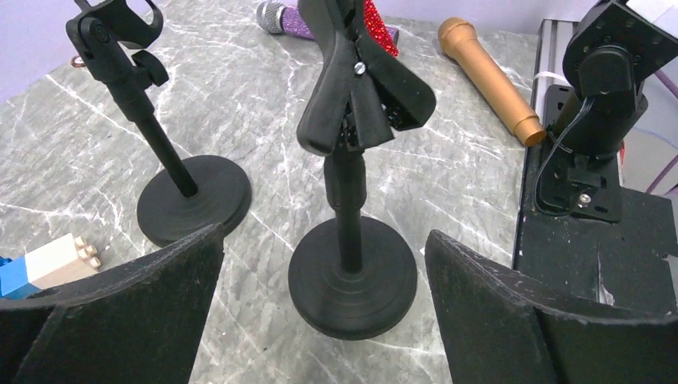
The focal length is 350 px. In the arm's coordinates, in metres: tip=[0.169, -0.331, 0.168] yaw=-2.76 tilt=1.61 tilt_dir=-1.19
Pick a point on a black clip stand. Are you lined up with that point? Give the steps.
Black clip stand: at (352, 276)
Spot straight below the gripper: (344, 348)
Gap right in the image ~ 0.007 m
Gap up in the image ~ 0.051 m
Image right, in the arm's axes = (cos(yaw), sin(yaw)) = (cos(-2.76), sin(-2.76)) = (-0.928, -0.372)
Image up, in the arm's axes = (-sin(yaw), cos(yaw)) = (0.372, -0.928)
Move = gap right * image right + gap up * image up = 0.007 * (-0.928, -0.372) + 0.051 * (0.372, -0.928) = (0.012, -0.050) m
Target = tip + move = (0.169, -0.331) + (0.012, -0.050) = (0.181, -0.381) m
Distance to move = sqrt(0.012**2 + (-0.050)**2) = 0.051 m
Lined up (within 0.02 m)? 0.051 >= 0.02, so no
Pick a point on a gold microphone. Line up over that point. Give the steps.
Gold microphone: at (457, 38)
Spot straight below the gripper: (344, 348)
Gap right in the image ~ 0.158 m
Gap up in the image ~ 0.382 m
Image right, in the arm's axes = (cos(yaw), sin(yaw)) = (cos(-2.76), sin(-2.76)) = (-0.928, -0.372)
Image up, in the arm's axes = (-sin(yaw), cos(yaw)) = (0.372, -0.928)
Move = gap right * image right + gap up * image up = 0.158 * (-0.928, -0.372) + 0.382 * (0.372, -0.928) = (-0.005, -0.413) m
Target = tip + move = (0.169, -0.331) + (-0.005, -0.413) = (0.164, -0.744) m
Distance to move = sqrt((-0.005)**2 + (-0.413)**2) = 0.413 m
Lined up before moving (within 0.02 m)? 0.413 >= 0.02, so no
